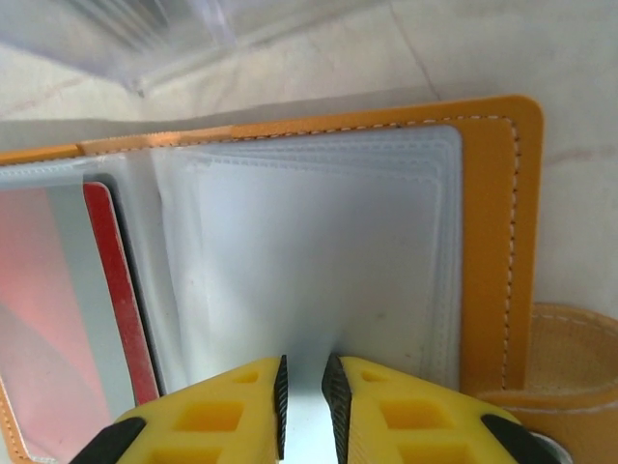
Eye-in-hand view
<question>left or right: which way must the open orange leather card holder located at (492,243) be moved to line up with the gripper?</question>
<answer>left</answer>
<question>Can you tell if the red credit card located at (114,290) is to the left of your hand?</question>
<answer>yes</answer>
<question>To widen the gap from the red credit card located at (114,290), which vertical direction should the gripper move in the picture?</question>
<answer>down</answer>
